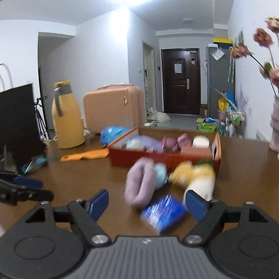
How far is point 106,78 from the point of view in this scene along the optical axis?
301.0 cm

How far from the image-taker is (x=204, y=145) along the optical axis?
52.8 cm

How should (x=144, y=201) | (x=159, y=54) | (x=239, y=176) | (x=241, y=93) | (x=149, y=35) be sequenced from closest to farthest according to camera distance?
(x=144, y=201) → (x=239, y=176) → (x=241, y=93) → (x=149, y=35) → (x=159, y=54)

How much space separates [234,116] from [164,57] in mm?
3501

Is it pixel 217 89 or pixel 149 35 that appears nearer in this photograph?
pixel 217 89

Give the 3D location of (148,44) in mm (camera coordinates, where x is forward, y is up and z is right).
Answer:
(3615, 2480, 206)

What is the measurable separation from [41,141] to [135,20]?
134.71 inches

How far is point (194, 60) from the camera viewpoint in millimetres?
4122

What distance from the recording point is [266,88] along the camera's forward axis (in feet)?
3.53

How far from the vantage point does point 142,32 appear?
3.19 meters

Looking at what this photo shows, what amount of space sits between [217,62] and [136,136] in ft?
9.30

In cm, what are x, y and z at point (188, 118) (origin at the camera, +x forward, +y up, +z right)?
(418.2, 56.6, 132.6)

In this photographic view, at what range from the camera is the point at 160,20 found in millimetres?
3182

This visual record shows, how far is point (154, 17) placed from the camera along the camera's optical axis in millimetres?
2986

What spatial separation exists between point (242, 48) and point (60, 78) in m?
4.05

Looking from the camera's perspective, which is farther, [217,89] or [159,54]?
[159,54]

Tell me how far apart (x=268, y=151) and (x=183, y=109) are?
438.3 cm

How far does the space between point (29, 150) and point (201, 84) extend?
15.417 ft

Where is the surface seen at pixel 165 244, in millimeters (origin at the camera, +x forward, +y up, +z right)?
(49, -38, 9)

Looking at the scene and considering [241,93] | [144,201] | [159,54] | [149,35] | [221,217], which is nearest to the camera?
[221,217]

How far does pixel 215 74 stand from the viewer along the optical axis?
2636 millimetres

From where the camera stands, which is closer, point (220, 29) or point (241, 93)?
point (241, 93)

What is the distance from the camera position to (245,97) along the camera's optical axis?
1.85 m
